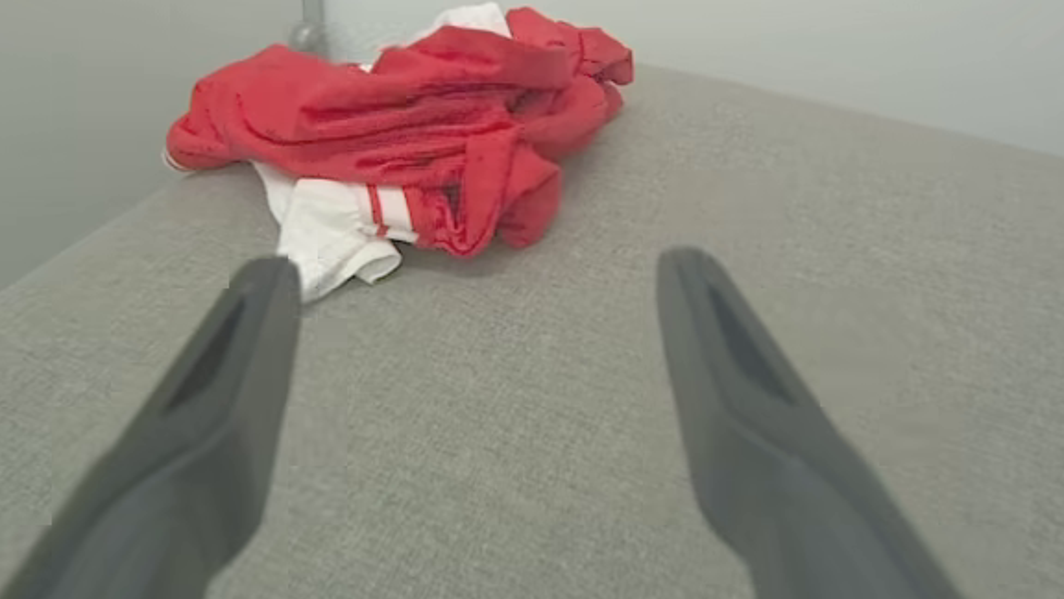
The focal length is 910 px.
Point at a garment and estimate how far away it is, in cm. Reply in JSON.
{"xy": [446, 126], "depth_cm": 34.4}
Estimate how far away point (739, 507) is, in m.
0.079
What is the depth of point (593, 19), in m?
0.786
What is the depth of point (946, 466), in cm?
26.9
